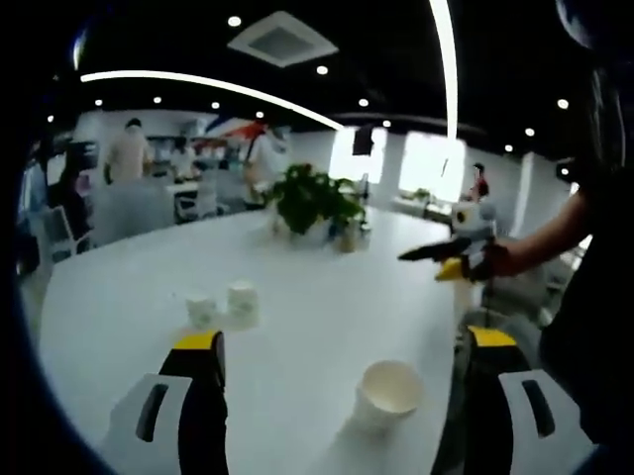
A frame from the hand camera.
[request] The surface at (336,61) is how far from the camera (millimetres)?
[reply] Measured from the camera, the surface at (336,61) is 2434 mm away.
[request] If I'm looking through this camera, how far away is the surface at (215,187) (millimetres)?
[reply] The camera is separated from the surface at (215,187) by 1984 mm.
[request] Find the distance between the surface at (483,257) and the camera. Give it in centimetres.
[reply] The surface at (483,257) sits 27.2 cm from the camera.
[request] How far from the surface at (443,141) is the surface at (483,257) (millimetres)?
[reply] The distance of the surface at (483,257) from the surface at (443,141) is about 5397 mm.
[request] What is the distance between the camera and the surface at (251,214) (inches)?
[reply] The z-distance from the camera to the surface at (251,214) is 47.1 in.
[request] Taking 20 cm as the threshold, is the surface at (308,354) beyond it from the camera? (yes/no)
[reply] Yes.
